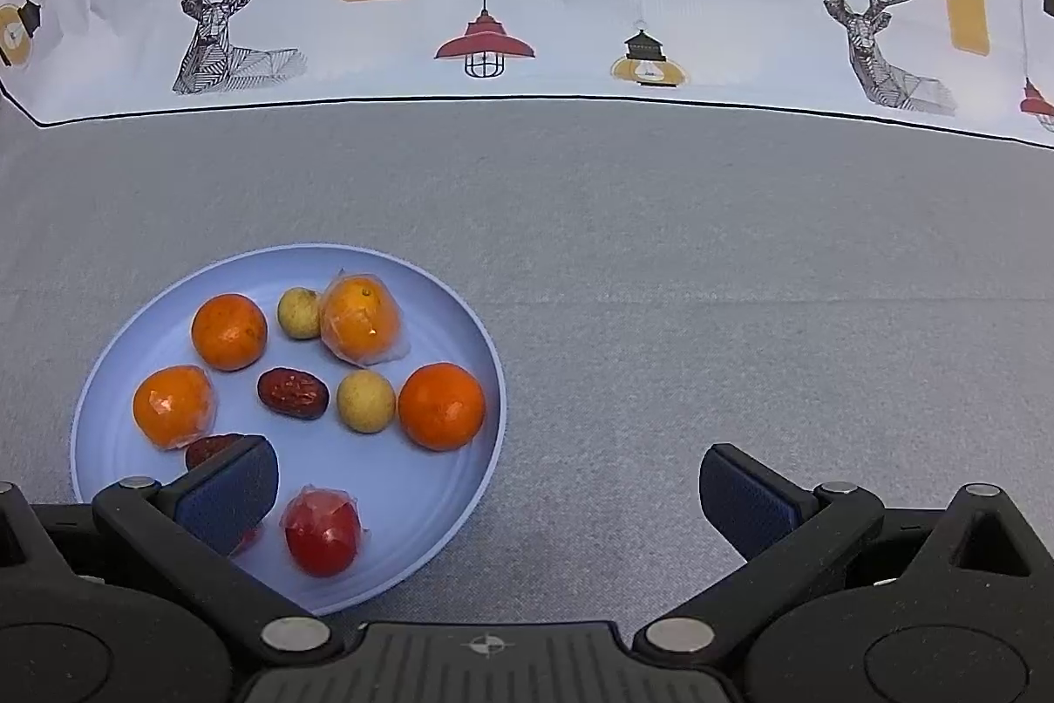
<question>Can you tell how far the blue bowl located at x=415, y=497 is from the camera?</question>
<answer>Around 25.7 centimeters.</answer>
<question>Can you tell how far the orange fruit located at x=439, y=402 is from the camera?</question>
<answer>Around 26.0 centimeters.</answer>
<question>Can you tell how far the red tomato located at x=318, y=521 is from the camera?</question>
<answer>Around 22.4 centimeters.</answer>
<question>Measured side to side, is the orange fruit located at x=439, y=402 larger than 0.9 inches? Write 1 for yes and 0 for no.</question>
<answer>1</answer>
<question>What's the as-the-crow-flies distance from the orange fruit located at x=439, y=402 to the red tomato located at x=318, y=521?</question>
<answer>Around 6.9 centimeters.</answer>
